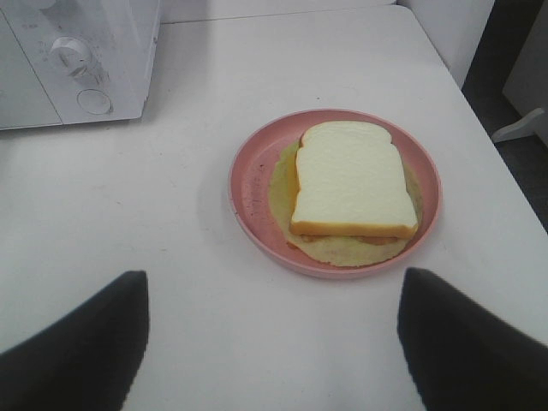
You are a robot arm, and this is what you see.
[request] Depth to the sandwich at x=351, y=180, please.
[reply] 39.4 cm
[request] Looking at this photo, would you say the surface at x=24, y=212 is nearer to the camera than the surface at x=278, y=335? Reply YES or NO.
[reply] NO
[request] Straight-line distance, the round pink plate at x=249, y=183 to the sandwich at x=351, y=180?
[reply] 11.1 cm
